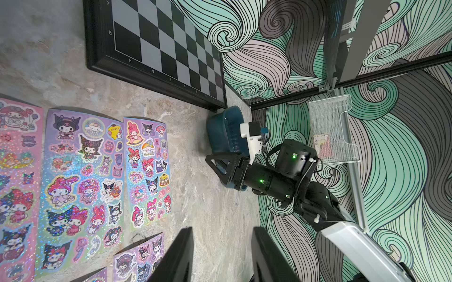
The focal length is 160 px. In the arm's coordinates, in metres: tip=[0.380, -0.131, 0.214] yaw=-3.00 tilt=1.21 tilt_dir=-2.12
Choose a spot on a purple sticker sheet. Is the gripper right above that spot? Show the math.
Purple sticker sheet: pixel (80, 227)
Where the gripper would land: (79, 218)
Offset right in the picture ≈ 0.004 m
Offset up in the picture ≈ -0.011 m
Picture right, in the arm's axes = (cos(yaw), sin(yaw)) = (cos(-3.00), sin(-3.00)) = (-0.990, -0.141)
Picture up, in the arm's axes = (-sin(yaw), cos(yaw)) = (0.141, -0.990)
Move = offset right × picture right + offset up × picture up = 0.004 × (-0.990, -0.141) + (-0.011) × (0.141, -0.990) = (-0.006, 0.010) m
Goal = tip + move = (0.380, -0.131) + (-0.006, 0.010) = (0.374, -0.121) m
Length of the move = √((-0.006)² + 0.010²) = 0.012 m
Lined up (within 0.02 m)? 0.012 < 0.02, so yes
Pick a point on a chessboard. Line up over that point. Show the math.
Chessboard: pixel (146, 47)
Where the gripper would land: (79, 218)
Offset right in the picture ≈ 0.017 m
Offset up in the picture ≈ 0.248 m
Picture right, in the arm's axes = (cos(yaw), sin(yaw)) = (cos(-3.00), sin(-3.00)) = (-0.990, -0.141)
Picture up, in the arm's axes = (-sin(yaw), cos(yaw)) = (0.141, -0.990)
Move = offset right × picture right + offset up × picture up = 0.017 × (-0.990, -0.141) + 0.248 × (0.141, -0.990) = (0.018, -0.248) m
Goal = tip + move = (0.380, -0.131) + (0.018, -0.248) = (0.398, -0.379) m
Length of the move = √(0.018² + (-0.248)²) = 0.249 m
Lined up already (within 0.02 m)? 0.249 ≥ 0.02, so no
